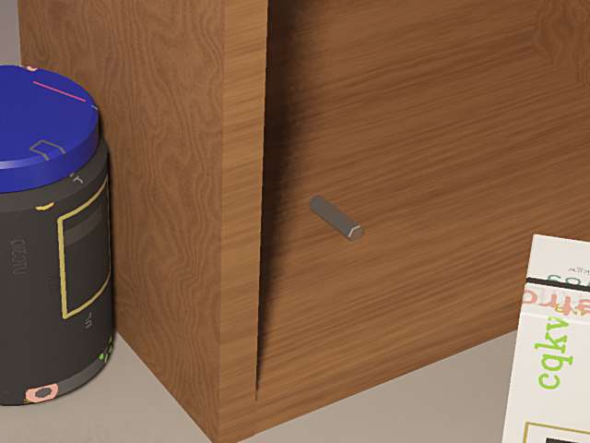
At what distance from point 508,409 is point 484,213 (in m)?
0.147

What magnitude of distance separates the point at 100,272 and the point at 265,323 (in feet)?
0.270

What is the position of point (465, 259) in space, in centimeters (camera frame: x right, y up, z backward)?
(8.0, -1.8, -80.9)

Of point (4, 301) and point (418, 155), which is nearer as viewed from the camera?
point (4, 301)

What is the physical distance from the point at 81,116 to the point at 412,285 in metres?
0.184

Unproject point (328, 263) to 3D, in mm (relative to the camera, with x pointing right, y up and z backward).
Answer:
(16, -20, -802)

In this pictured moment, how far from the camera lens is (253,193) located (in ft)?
2.152

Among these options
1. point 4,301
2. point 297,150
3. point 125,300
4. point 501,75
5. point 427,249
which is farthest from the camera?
point 501,75

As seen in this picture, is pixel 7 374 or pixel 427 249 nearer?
pixel 7 374

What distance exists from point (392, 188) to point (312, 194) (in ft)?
0.133

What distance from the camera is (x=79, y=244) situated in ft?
2.304

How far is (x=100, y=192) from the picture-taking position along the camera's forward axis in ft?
2.315

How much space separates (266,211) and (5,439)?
0.602 ft

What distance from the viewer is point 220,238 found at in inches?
25.96

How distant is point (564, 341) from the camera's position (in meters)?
0.692

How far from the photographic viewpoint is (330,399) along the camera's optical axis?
0.746m

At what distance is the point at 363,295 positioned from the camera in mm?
783

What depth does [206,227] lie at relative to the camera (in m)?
0.667

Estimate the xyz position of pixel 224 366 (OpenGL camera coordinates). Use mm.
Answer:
(-29, -59, -697)

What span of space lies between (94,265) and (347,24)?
235 millimetres

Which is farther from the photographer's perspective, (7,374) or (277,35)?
(277,35)

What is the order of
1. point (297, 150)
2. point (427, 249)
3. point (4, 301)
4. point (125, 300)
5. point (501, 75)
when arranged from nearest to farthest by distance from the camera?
point (4, 301)
point (125, 300)
point (427, 249)
point (297, 150)
point (501, 75)

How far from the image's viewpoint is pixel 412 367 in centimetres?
76.7
